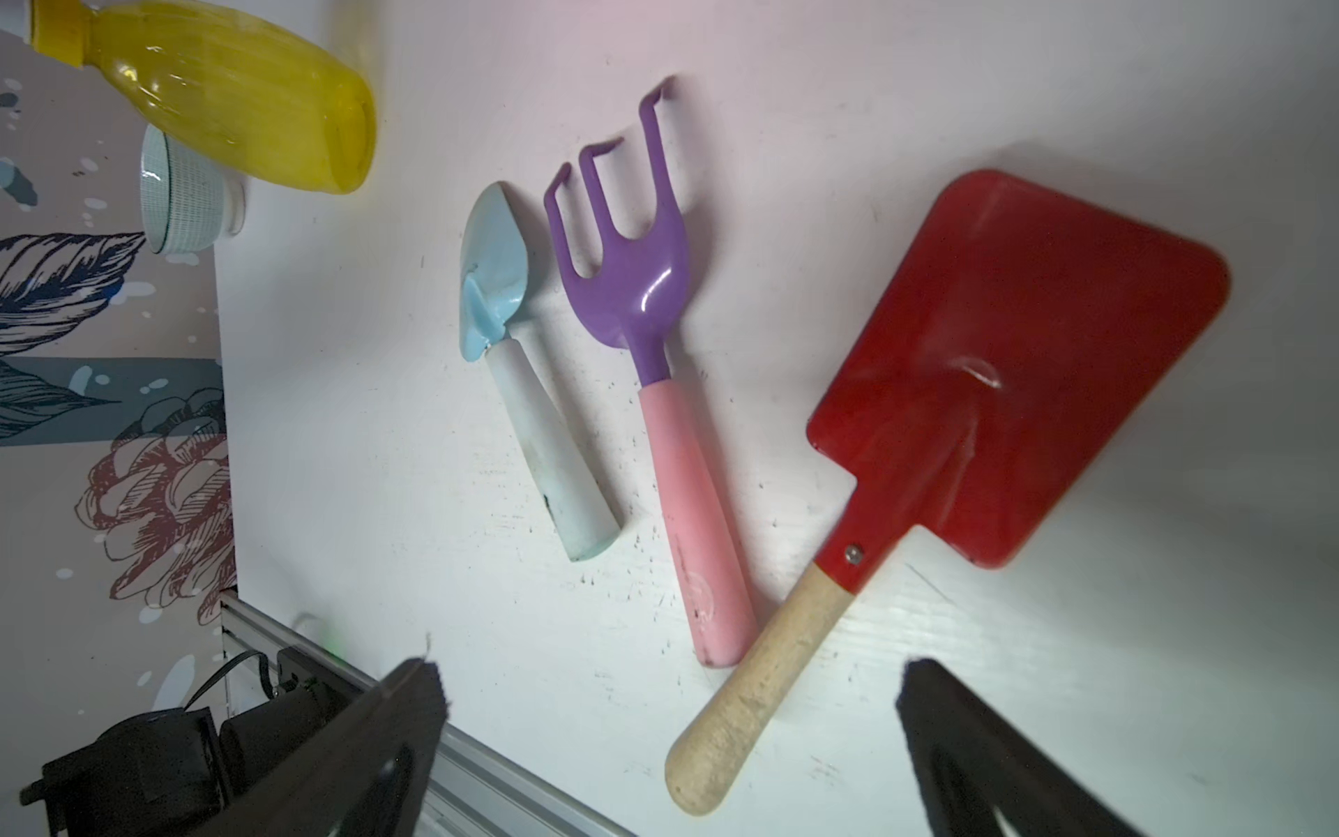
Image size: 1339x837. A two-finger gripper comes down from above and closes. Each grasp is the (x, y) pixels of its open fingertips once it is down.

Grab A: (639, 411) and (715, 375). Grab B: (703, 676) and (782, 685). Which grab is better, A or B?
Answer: A

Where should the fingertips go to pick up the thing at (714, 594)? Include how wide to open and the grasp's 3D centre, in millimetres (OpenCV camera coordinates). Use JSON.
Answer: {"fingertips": [[635, 384], [709, 356]], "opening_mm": 38, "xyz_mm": [-1, -17, 197]}

